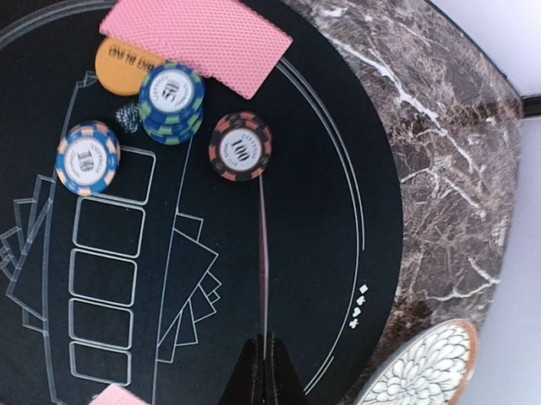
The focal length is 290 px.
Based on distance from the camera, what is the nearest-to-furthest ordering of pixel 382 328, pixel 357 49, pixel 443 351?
pixel 357 49
pixel 382 328
pixel 443 351

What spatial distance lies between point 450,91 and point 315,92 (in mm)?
180

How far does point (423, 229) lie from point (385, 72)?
152mm

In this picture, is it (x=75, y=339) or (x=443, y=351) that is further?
(x=443, y=351)

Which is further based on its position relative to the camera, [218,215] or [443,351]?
[443,351]

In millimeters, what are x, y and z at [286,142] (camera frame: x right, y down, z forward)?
(17, -43, 200)

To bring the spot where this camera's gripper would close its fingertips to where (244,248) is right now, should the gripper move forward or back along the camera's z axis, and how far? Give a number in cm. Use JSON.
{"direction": "forward", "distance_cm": 10.3}

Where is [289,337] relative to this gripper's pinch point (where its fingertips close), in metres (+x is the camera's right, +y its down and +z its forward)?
(0.021, 0.054, 0.118)

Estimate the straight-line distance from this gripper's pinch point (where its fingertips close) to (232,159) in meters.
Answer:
0.118

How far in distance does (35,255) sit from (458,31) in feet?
1.593

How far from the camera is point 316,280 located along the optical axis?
0.215 meters

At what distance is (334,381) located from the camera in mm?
230

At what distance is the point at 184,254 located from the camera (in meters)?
0.184

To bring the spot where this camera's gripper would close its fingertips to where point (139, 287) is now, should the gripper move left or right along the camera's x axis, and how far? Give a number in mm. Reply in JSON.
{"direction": "left", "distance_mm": 82}

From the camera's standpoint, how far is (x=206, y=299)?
19.1 centimetres

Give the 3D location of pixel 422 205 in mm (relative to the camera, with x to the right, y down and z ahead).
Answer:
(152, 2, 247)

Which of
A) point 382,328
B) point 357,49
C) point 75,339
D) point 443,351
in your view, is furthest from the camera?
point 443,351

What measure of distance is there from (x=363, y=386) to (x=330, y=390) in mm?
43

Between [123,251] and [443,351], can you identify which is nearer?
[123,251]

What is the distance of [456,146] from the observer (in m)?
0.261

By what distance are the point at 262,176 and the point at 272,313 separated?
101mm

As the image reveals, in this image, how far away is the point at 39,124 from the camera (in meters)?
0.148

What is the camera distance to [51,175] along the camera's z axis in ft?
0.503

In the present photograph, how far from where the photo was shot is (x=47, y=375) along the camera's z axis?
15.5cm

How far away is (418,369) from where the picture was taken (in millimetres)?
258

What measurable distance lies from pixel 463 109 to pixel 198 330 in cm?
34.7

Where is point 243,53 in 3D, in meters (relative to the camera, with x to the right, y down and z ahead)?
(-0.013, -0.105, 0.184)
